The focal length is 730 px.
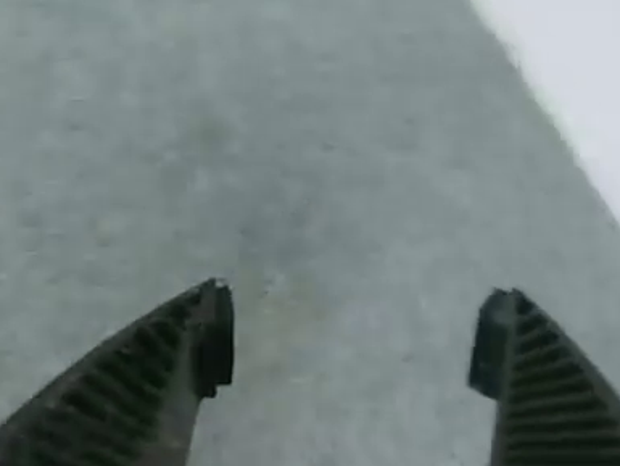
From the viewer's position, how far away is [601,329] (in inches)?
17.86

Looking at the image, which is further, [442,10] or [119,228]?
[442,10]

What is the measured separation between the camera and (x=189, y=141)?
0.36 m

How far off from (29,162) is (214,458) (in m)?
0.15

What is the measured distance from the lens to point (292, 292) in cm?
35.9

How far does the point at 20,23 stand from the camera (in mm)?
348

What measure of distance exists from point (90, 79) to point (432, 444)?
0.24 meters

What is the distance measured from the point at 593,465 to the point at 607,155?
524mm

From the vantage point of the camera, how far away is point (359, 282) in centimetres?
37.8

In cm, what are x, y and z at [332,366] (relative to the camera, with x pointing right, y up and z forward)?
(1.1, -6.3, 35.2)

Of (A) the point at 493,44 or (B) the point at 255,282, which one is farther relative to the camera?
(A) the point at 493,44

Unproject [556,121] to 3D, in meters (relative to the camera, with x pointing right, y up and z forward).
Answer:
(0.186, 0.084, 0.559)

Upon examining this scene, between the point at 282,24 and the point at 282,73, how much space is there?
36 mm

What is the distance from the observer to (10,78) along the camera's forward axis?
33.3 cm

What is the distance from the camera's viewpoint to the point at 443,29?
491 mm

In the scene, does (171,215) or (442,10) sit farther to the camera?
(442,10)

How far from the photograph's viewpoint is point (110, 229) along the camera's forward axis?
0.33 metres

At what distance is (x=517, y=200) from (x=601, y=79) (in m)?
0.15

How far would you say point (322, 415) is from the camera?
34.1 cm

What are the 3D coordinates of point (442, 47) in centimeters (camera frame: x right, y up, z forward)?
(8.8, 12.3, 48.2)

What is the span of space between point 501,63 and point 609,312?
0.584 feet
